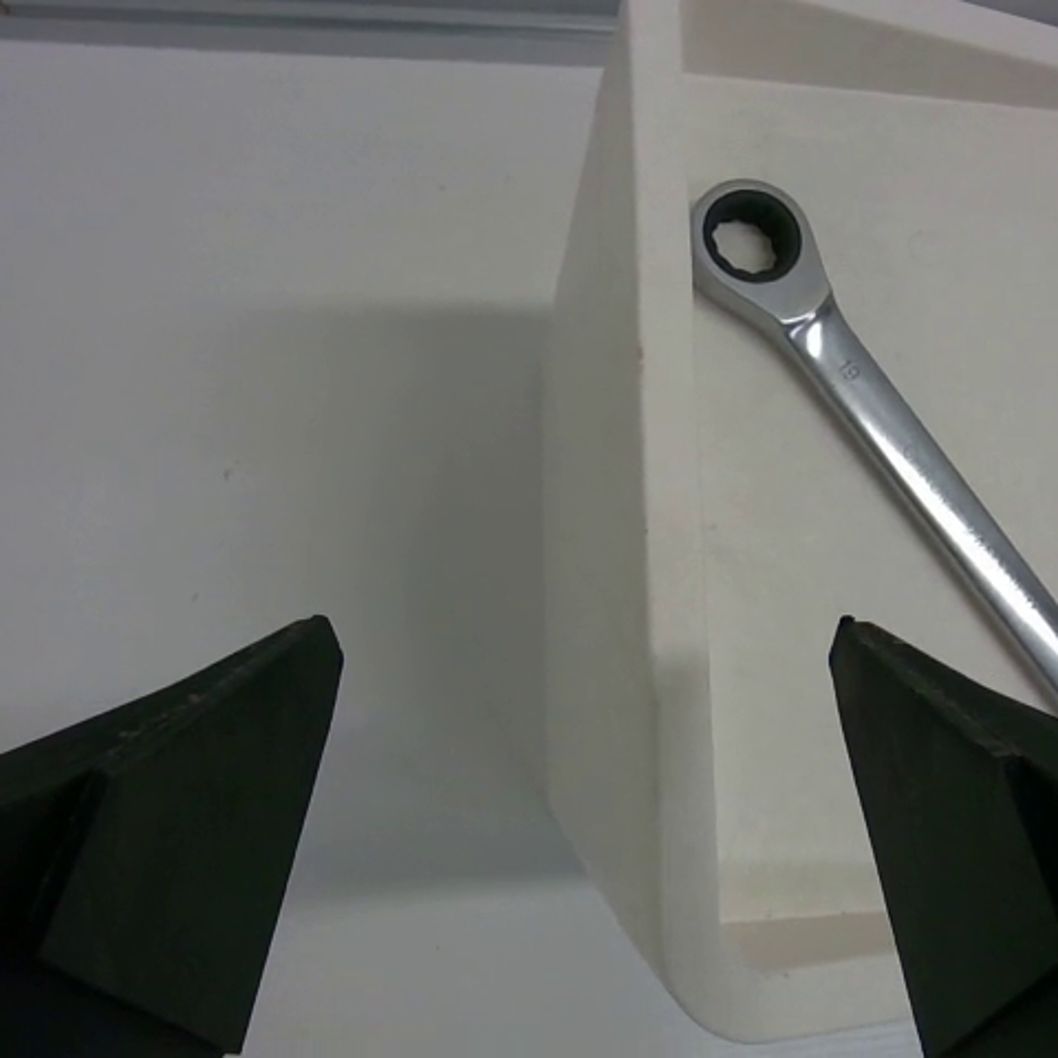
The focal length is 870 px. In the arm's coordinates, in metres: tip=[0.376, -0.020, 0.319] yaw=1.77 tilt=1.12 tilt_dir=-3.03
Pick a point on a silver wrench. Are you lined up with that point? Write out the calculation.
Silver wrench: pixel (785, 303)
Spot straight below the gripper: (509, 709)
Offset right in the picture ~ 0.064 m
Offset up in the picture ~ 0.099 m
Picture right, in the arm's axes = (cos(yaw), sin(yaw)) = (cos(1.77), sin(1.77)) = (-0.198, 0.980)
Picture up, in the arm's axes = (-sin(yaw), cos(yaw)) = (-0.980, -0.198)
Move = offset right * picture right + offset up * picture up = 0.064 * (-0.198, 0.980) + 0.099 * (-0.980, -0.198) = (-0.110, 0.043) m
New position = tip + move = (0.376, -0.020) + (-0.110, 0.043) = (0.266, 0.023) m
Distance to move = sqrt((-0.110)**2 + 0.043**2) = 0.118 m
Lined up (within 0.02 m)? 0.118 >= 0.02, so no
